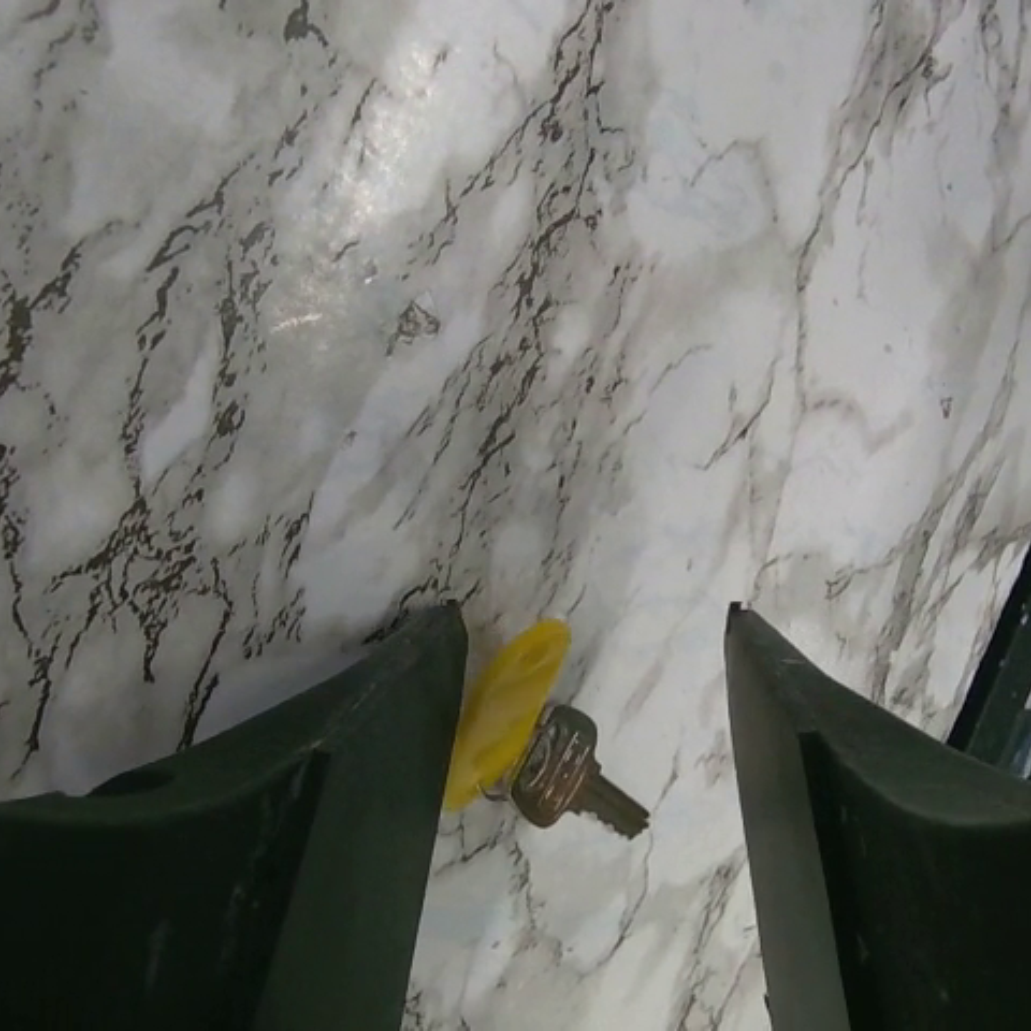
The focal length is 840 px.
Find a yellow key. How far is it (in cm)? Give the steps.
Pixel: (510, 692)
Opposite edges: (459, 807), (541, 620)
Apparent size = √((541 - 459)² + (807 - 620)²) = 204 px
Physical size ≈ 3.9 cm
Depth = focal length × physical size / apparent size = 840 × 3.9 / 204 = 16.1 cm
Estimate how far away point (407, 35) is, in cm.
12.3
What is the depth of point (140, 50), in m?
0.10
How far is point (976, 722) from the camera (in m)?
0.35
